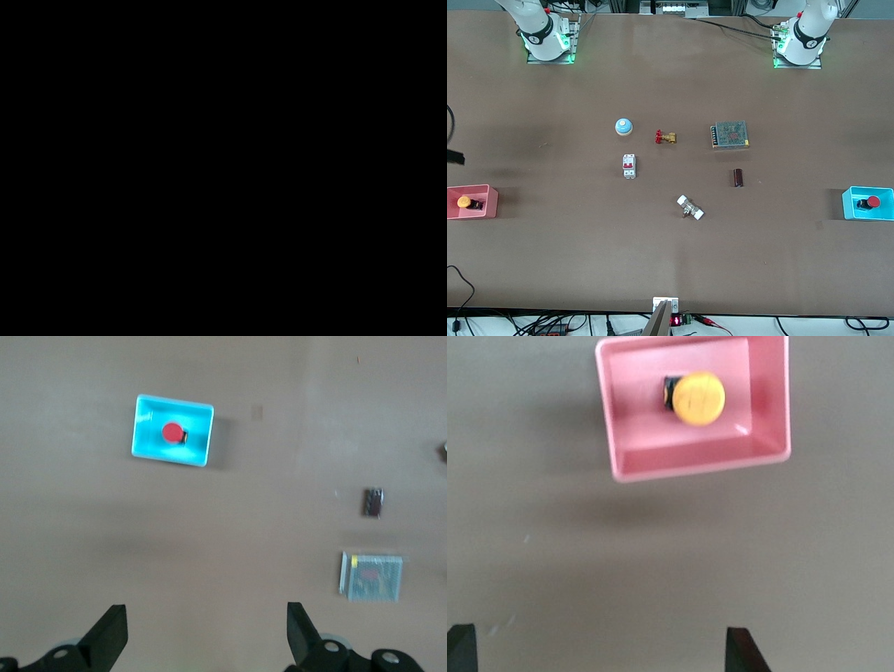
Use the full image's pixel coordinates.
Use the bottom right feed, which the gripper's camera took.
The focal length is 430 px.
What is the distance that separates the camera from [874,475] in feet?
1.460

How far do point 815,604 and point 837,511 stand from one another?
0.354 feet

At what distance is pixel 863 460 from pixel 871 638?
0.211 metres

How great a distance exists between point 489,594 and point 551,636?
0.080 m

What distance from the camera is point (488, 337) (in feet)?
1.152

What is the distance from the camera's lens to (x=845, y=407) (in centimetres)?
41.9

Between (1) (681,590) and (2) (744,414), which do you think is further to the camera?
(1) (681,590)

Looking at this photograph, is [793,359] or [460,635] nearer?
[460,635]

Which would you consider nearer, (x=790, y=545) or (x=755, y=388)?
(x=755, y=388)

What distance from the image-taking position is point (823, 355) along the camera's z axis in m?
0.400

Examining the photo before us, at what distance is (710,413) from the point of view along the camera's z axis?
318mm

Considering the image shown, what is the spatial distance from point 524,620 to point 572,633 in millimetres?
53

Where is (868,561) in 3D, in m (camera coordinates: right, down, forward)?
(0.210, 0.061, 0.476)

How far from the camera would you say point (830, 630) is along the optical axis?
19.57 inches

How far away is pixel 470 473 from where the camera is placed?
1.266 ft

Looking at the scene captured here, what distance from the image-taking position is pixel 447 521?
396mm

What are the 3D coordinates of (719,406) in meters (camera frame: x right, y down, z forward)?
(0.036, -0.073, 0.318)

